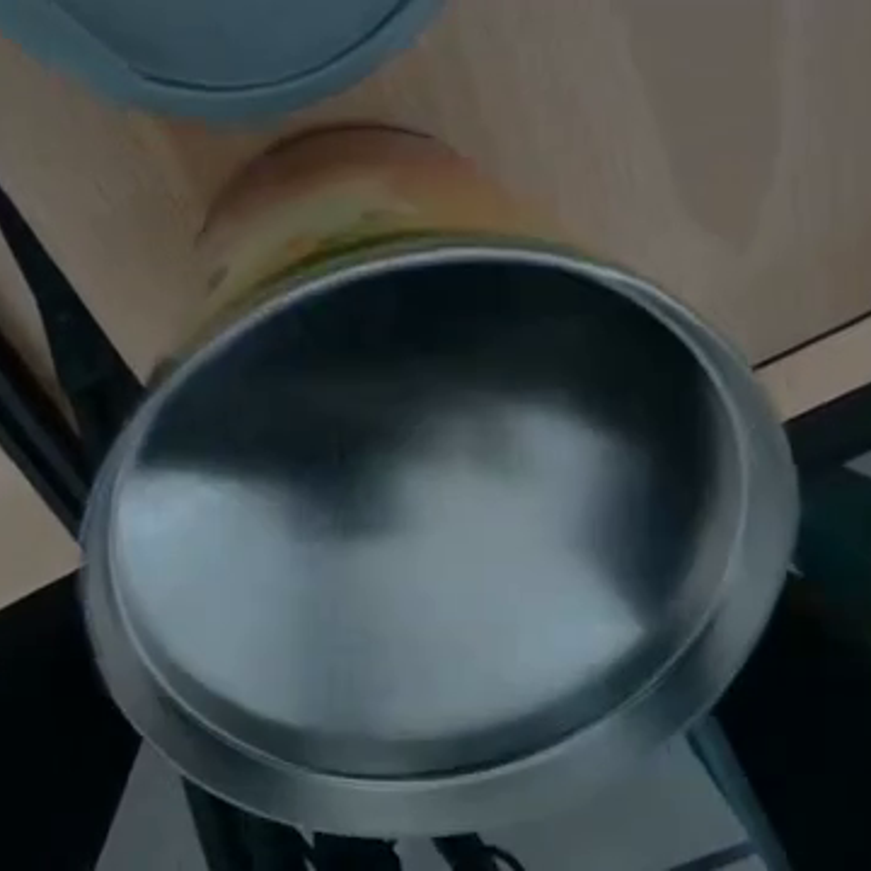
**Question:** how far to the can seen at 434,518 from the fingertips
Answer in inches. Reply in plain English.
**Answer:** The distance from the fingertips to the can seen at 434,518 is 1.0 inches.

